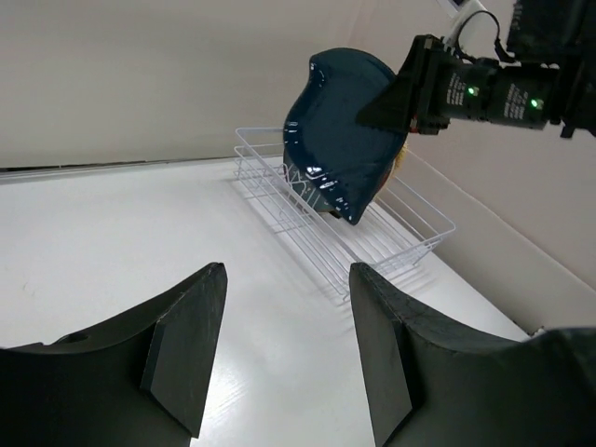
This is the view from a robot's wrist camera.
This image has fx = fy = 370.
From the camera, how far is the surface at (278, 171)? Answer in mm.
Approx. 900 millimeters
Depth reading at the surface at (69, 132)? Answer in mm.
Approx. 631 millimeters
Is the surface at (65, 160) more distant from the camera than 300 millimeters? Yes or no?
Yes
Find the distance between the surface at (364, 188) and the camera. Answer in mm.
Approx. 457 millimeters
